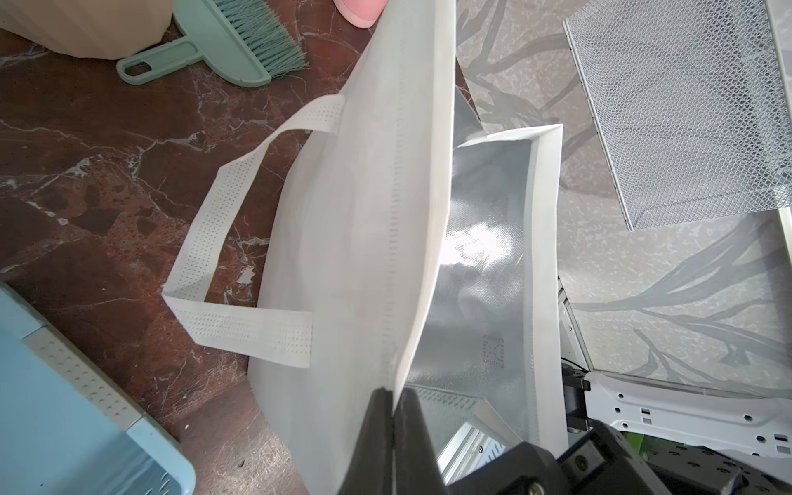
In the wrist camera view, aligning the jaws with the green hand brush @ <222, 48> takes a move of 202 millimeters left and 136 millimeters up.
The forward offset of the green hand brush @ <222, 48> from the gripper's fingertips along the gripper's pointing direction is 327 millimeters.
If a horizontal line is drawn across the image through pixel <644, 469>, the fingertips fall above it.
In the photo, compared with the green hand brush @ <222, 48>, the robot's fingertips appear lower.
